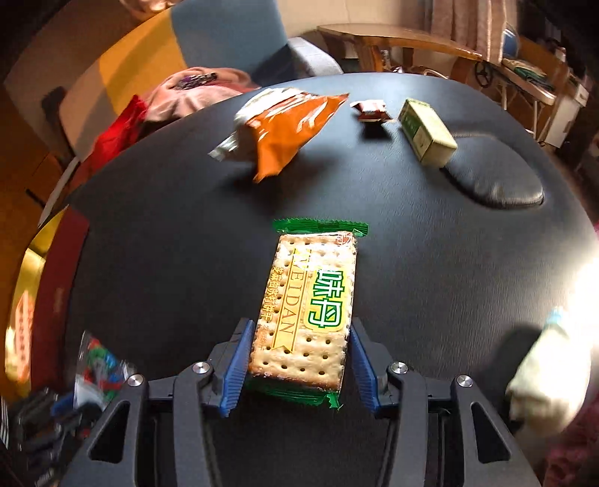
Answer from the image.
Prompt: Is distance camera to the point at (210, 227) smaller than 41 cm? Answer yes or no.
Response: yes

Prompt: Is distance camera to the green-edged cracker packet located at (311, 300) smaller than 7.9 cm? Answer yes or no.
Response: no

Prompt: Is distance camera to the point at (453, 383) smaller than 4 cm? Answer yes or no.
Response: no

Prompt: Is distance camera to the point at (167, 256) smaller than 8.4 cm? Answer yes or no.
Response: no

